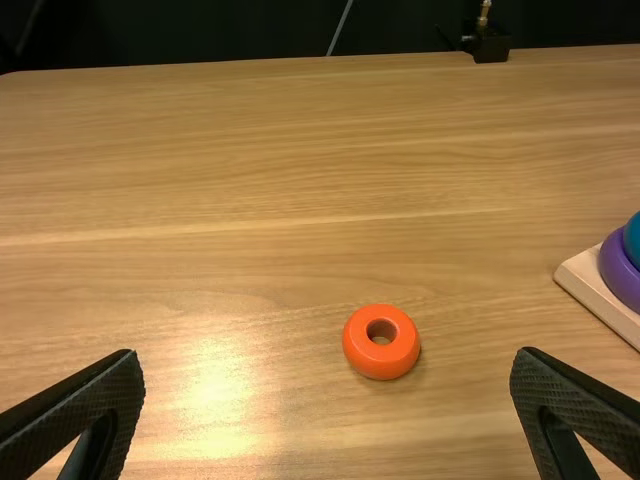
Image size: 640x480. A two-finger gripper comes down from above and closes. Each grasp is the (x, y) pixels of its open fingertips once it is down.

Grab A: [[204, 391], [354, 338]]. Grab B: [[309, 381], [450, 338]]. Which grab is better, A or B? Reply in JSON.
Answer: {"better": "B", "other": "finger_hits_object"}

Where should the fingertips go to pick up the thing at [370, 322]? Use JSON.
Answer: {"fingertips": [[324, 338], [437, 361]]}

